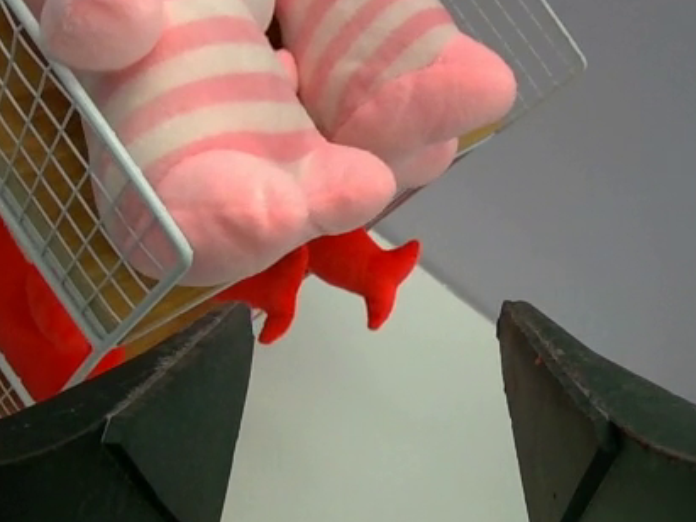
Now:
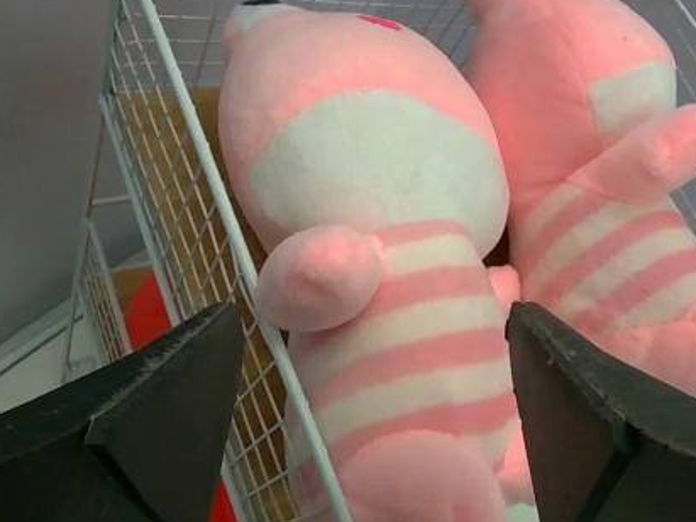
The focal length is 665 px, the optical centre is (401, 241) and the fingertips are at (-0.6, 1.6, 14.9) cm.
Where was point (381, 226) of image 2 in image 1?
out of view
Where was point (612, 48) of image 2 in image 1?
out of view
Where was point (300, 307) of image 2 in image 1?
[92, 33]
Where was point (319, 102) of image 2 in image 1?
out of view
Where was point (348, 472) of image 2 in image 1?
[164, 187]
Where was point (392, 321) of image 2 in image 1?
[182, 62]
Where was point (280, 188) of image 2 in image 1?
out of view
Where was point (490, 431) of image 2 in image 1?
[287, 158]
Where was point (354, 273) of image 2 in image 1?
out of view
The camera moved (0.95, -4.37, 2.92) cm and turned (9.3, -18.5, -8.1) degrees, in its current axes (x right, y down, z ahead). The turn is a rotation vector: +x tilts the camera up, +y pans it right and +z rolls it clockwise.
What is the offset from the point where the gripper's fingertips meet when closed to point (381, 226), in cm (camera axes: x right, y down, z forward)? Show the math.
In image 1: out of view, so can't triangulate
Depth by eye: about 18.1 cm
Right of the camera = (x - centre x) * depth / focal length = (381 - 401) * 18.1 / 665 = -0.5 cm
Down from the camera = (y - centre y) * depth / focal length = (226 - 241) * 18.1 / 665 = -0.4 cm
Offset = (right, down, depth) - fingertips = (-0.5, -0.4, 18.1) - (-0.6, 1.6, 14.9) = (0.1, -2.0, 3.2) cm
Would the fingertips close on that exact spot? no
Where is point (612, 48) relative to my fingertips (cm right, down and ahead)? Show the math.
In image 1: out of view, so can't triangulate
Depth by eye: about 23.2 cm
Right of the camera = (x - centre x) * depth / focal length = (612 - 401) * 23.2 / 665 = 7.4 cm
Down from the camera = (y - centre y) * depth / focal length = (48 - 241) * 23.2 / 665 = -6.7 cm
Offset = (right, down, depth) - fingertips = (7.4, -6.7, 23.2) - (-0.6, 1.6, 14.9) = (8.0, -8.3, 8.3) cm
Would the fingertips close on that exact spot? no
